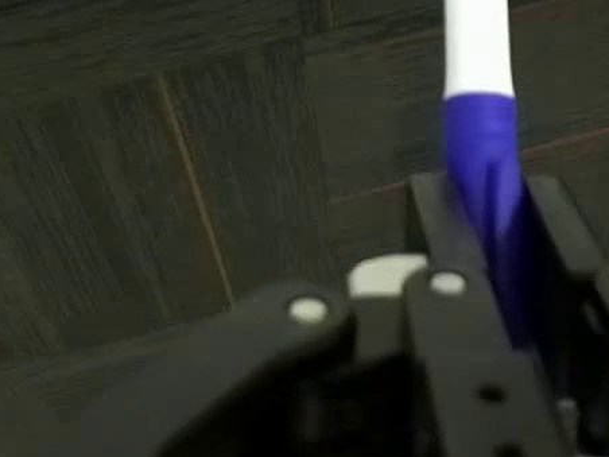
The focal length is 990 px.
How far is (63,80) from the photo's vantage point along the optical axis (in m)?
1.377

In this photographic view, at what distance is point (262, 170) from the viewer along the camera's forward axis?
1.612 metres

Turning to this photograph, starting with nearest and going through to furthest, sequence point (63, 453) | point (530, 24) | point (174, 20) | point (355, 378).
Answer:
point (63, 453) < point (355, 378) < point (174, 20) < point (530, 24)

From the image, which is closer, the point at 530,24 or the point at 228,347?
the point at 228,347

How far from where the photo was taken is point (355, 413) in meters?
0.125

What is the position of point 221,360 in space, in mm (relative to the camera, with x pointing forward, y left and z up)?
(112, 9, -15)

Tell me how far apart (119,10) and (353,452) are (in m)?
1.247

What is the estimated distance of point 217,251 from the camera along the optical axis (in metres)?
1.750

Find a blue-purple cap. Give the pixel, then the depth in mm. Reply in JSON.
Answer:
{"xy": [483, 135], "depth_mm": 158}

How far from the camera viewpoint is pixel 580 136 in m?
1.711

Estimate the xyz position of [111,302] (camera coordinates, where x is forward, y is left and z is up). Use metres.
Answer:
(1.791, 0.347, -0.130)

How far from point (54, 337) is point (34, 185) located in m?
0.411

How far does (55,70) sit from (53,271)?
0.445 meters

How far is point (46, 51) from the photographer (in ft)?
4.373

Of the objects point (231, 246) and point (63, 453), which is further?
point (231, 246)

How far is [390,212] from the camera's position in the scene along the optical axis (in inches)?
69.80

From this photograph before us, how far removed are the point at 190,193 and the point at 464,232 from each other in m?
1.487

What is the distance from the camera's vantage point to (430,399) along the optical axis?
0.100 m
